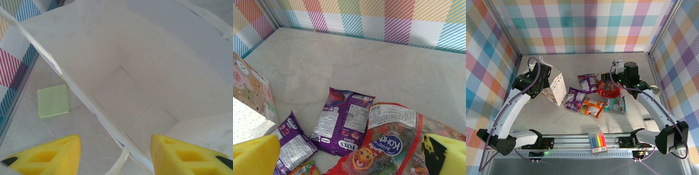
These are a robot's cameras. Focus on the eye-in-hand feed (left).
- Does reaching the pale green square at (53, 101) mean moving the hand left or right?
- For the pale green square at (53, 101), it's left.
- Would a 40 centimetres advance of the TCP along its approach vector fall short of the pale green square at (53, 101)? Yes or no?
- No.
